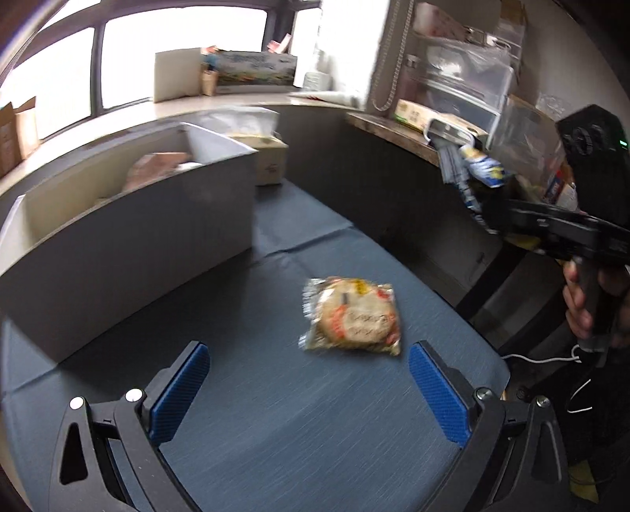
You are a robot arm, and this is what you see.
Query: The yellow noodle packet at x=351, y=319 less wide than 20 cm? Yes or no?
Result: Yes.
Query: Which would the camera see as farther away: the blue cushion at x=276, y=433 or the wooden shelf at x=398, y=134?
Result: The wooden shelf.
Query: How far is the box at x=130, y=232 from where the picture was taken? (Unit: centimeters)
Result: 15 cm.
